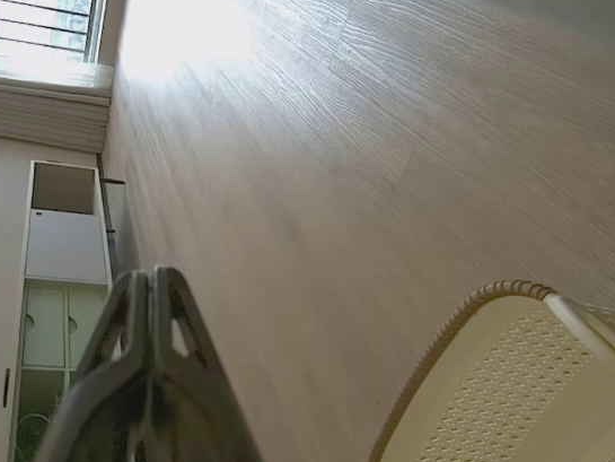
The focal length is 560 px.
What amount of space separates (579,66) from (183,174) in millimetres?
1316

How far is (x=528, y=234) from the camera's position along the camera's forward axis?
25.10 inches

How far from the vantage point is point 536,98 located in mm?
639

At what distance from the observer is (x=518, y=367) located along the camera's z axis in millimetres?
508

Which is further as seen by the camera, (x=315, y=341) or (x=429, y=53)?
(x=315, y=341)

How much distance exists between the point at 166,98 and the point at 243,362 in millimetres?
1185

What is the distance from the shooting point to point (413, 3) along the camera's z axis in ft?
2.67

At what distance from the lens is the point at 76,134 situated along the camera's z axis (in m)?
3.29

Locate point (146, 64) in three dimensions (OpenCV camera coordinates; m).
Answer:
(-0.710, -0.751, 2.405)

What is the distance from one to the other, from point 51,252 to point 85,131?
1.65 m

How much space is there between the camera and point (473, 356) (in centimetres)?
49.7

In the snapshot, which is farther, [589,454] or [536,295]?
[589,454]

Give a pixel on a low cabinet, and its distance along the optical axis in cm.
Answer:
[58,266], 184.2 cm

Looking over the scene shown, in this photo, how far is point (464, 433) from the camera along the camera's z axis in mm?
540

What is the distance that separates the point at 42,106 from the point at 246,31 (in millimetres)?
2303

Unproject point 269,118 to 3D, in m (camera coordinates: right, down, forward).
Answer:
(-0.081, -0.240, 1.204)

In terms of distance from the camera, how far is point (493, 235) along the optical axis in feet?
2.21

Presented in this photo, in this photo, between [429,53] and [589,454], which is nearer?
[589,454]
